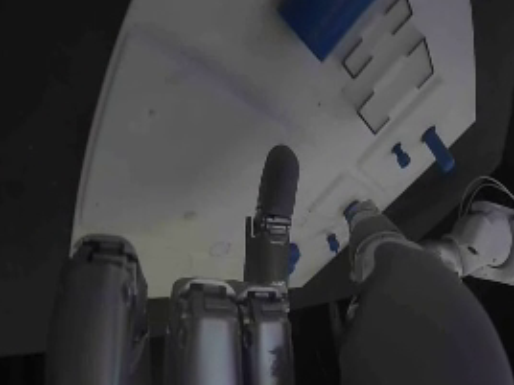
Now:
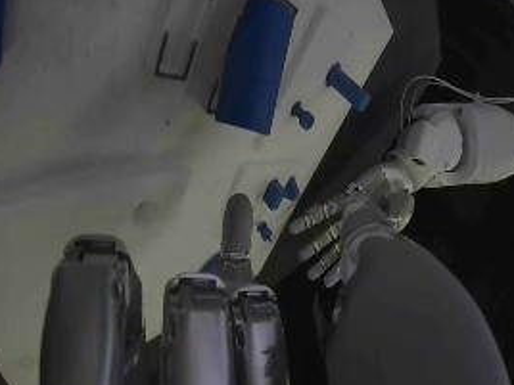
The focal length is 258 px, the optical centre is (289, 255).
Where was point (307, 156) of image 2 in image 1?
[390, 189]
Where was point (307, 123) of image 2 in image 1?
[403, 162]
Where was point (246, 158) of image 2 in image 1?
[347, 169]
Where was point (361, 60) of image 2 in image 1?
[450, 130]
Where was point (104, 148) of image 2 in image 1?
[276, 89]
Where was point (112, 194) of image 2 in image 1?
[268, 127]
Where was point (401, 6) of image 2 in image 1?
[487, 102]
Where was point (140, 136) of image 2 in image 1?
[301, 99]
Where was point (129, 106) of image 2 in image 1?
[307, 70]
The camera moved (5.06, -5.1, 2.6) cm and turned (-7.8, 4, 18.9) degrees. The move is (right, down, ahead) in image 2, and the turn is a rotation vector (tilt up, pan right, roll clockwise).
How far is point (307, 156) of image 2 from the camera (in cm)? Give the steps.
Same point in image 1: (390, 189)
Lens distortion: too large to triangulate
Depth by eye ≈ 30.3 cm
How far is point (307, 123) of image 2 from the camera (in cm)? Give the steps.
Same point in image 1: (403, 162)
Lens distortion: too large to triangulate
Depth by eye ≈ 21.0 cm
